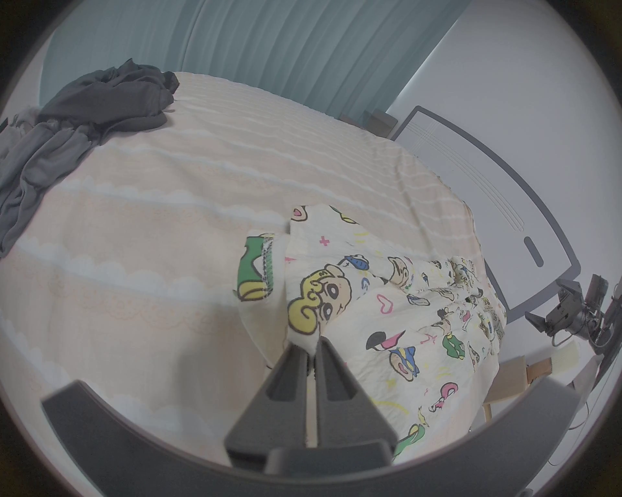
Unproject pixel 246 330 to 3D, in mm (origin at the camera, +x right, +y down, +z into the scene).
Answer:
(-41, 52, 95)

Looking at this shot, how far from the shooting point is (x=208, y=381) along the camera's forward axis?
6.8 centimetres

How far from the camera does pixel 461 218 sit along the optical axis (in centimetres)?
48.9

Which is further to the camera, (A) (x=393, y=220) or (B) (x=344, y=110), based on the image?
(B) (x=344, y=110)

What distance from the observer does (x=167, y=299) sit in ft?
0.268

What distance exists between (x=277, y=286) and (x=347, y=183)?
10.33 inches

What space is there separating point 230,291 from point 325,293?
6.3 cm

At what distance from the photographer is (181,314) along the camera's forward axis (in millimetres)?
82

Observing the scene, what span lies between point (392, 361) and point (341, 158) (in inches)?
16.33

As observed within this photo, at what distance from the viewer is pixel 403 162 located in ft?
2.053

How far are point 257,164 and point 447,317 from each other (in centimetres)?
31.1

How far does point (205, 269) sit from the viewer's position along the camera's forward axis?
0.103m

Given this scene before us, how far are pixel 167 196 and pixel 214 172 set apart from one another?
0.061 meters

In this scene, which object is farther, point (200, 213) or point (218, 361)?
point (200, 213)

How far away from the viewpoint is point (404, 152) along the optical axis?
0.685 meters

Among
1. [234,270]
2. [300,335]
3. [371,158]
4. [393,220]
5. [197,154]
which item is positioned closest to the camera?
[300,335]

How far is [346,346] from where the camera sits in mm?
90

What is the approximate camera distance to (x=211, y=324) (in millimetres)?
87

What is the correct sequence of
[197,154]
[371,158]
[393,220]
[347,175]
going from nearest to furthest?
[197,154] → [393,220] → [347,175] → [371,158]

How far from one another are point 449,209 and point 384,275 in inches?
23.11

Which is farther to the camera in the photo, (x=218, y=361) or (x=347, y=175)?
(x=347, y=175)

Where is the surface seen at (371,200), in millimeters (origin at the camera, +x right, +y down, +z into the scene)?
(113, -89, 296)

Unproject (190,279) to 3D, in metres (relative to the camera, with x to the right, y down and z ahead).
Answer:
(-0.079, 0.020, 0.095)
